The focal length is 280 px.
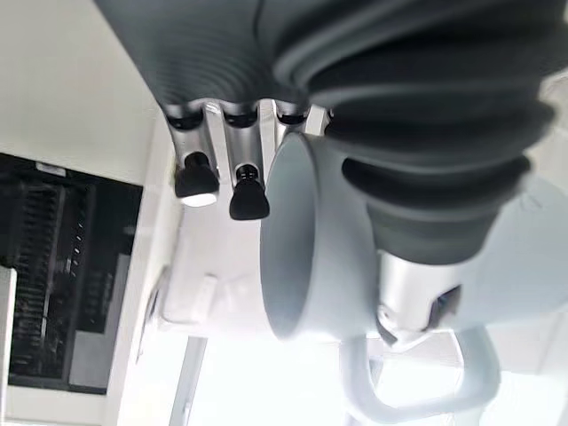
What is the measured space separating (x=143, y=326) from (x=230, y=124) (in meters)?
0.795

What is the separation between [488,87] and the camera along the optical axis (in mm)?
47

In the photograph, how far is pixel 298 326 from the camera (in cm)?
10.2

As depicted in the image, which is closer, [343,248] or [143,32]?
[143,32]

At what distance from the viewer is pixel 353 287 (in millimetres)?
100

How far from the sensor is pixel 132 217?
2.177ft

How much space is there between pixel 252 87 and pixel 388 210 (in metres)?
0.049

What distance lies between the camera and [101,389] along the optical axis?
71.7 centimetres

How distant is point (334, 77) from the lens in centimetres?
5.7

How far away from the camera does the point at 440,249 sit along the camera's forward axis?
0.247ft

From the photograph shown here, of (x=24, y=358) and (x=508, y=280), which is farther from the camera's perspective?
(x=24, y=358)

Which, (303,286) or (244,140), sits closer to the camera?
(244,140)

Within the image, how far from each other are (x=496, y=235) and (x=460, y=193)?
0.174 feet

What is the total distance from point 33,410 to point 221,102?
0.996 metres

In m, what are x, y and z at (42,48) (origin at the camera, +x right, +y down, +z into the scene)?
(-0.512, -0.377, 0.575)

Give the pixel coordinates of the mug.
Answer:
(311, 248)

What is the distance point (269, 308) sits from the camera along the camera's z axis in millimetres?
156

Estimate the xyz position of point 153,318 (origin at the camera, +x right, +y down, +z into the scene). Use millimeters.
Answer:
(-412, 275, 854)
